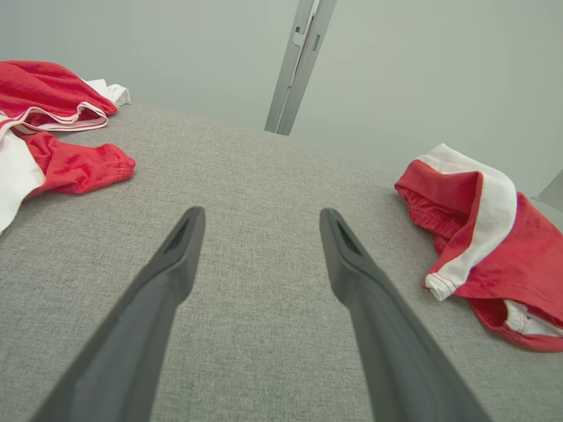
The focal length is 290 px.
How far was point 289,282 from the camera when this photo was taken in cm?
22.2

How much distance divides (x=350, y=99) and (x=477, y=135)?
1.367 ft

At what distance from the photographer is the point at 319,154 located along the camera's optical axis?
0.429 metres

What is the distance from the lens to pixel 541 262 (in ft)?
0.860

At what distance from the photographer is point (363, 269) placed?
80 millimetres

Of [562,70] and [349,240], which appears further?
[562,70]

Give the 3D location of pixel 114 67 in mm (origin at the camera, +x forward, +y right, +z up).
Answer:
(641, -407, 353)

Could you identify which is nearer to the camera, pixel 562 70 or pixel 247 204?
pixel 247 204

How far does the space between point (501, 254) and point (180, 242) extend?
28.7 cm

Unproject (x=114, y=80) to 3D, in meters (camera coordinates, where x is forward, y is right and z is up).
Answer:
(0.657, -0.417, 0.327)

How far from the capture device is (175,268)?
0.075m

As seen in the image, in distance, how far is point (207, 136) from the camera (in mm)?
370

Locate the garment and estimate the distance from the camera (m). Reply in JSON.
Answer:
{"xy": [511, 258], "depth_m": 0.260}

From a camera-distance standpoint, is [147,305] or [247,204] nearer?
[147,305]

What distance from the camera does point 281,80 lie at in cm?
71.6

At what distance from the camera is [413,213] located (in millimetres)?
325

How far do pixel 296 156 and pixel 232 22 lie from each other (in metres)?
0.441

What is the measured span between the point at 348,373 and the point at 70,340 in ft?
0.551
